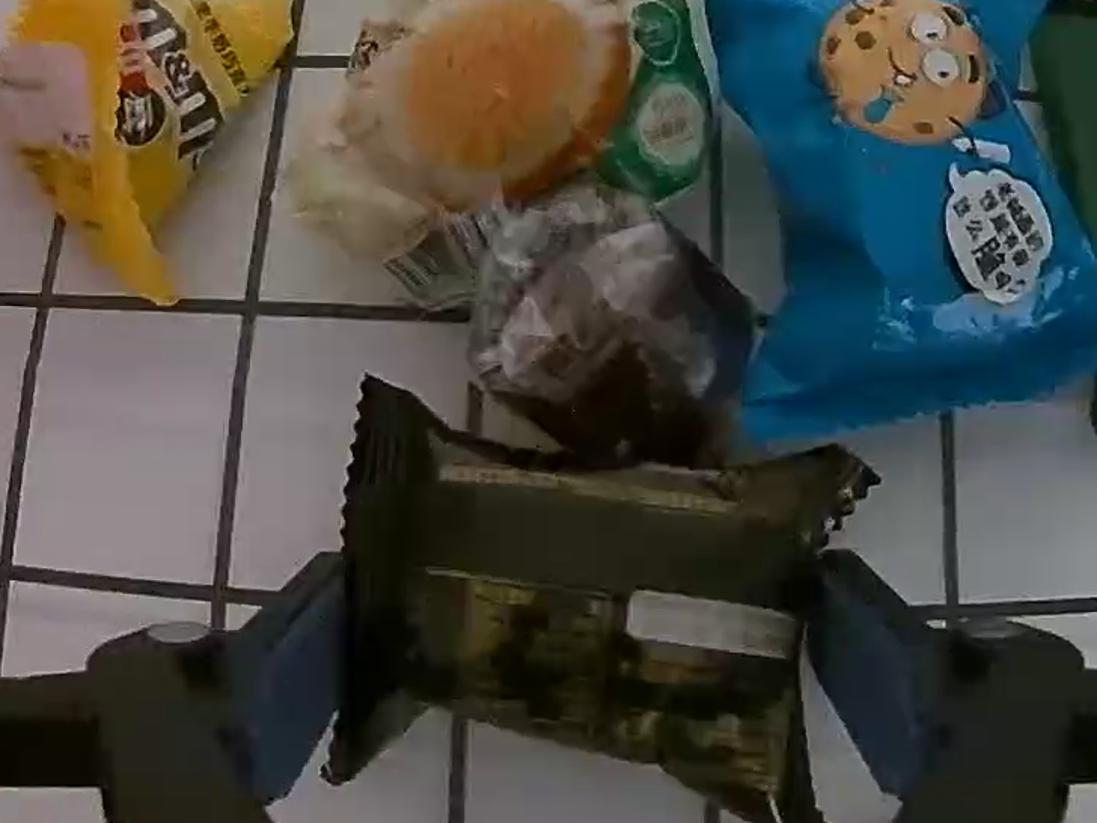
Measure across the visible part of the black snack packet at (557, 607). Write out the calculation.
Physical size ≈ 5.4 cm
Edge pixels: (346, 579), (802, 640)
Apparent size = √((802 - 346)² + (640 - 579)²) = 460 px
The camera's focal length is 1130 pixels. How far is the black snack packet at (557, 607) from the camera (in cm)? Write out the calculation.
Depth = focal length · physical size / apparent size = 1130 · 5.4 / 460 = 13.3 cm
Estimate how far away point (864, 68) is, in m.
0.156
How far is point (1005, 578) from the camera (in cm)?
16.6
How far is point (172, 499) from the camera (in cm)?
16.6
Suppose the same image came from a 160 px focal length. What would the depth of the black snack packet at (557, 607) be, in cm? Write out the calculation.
Depth = focal length · physical size / apparent size = 160 · 5.4 / 460 = 1.9 cm
